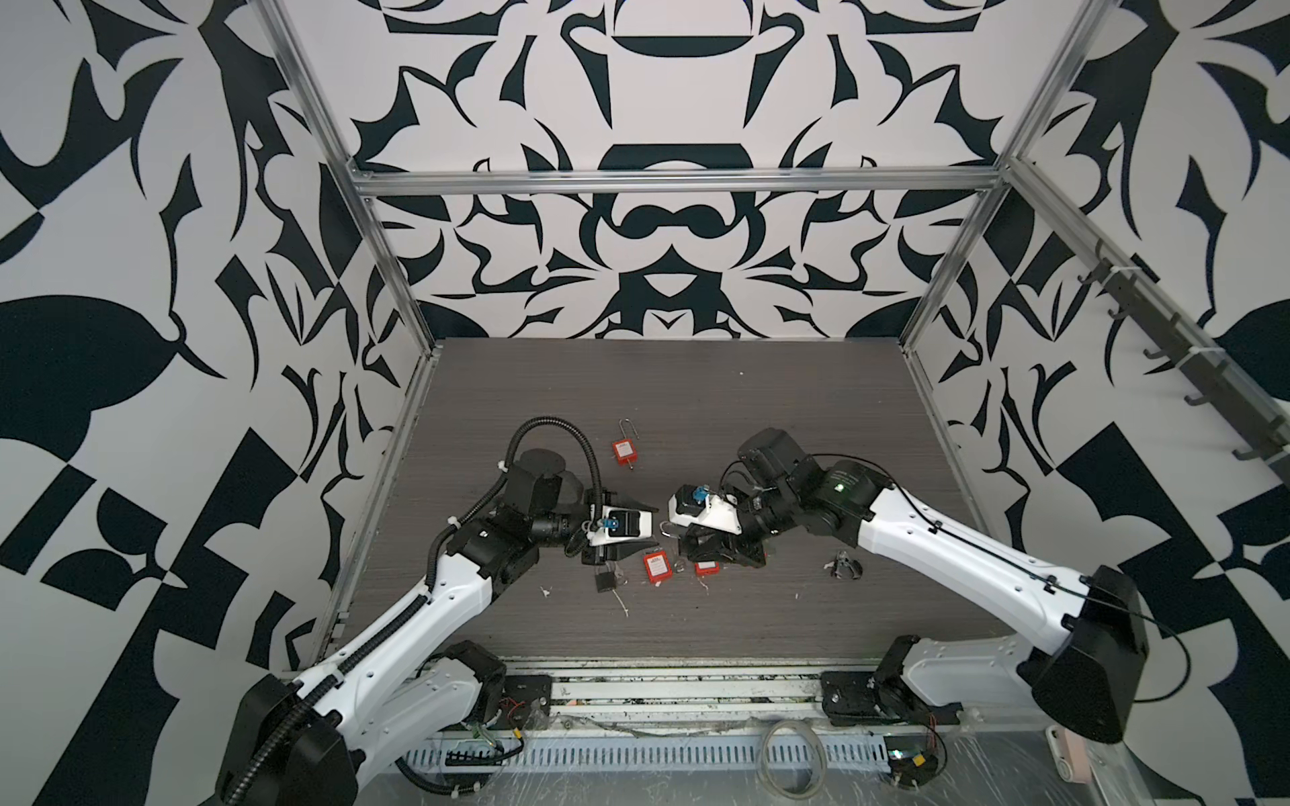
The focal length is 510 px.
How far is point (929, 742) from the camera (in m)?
0.723
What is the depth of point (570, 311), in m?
1.227
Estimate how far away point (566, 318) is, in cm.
124.1
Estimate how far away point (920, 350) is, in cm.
127.4
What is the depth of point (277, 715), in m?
0.439
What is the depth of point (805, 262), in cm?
113.8
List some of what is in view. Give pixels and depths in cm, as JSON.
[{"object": "white perforated cable duct", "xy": [798, 751], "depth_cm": 72.0}, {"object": "coiled clear cable", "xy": [762, 753], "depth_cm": 70.6}, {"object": "green lit circuit board", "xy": [912, 758], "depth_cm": 71.7}, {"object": "pink white device", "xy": [1070, 749], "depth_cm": 68.8}, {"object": "bunch of keys", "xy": [842, 561], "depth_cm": 88.5}]
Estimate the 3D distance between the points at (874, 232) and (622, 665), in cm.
96.8
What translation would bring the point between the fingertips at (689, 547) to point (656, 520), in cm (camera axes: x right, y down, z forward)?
-5.0, -6.4, -10.3
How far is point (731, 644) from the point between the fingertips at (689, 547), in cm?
21.1
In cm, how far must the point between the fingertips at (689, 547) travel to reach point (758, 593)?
22.0
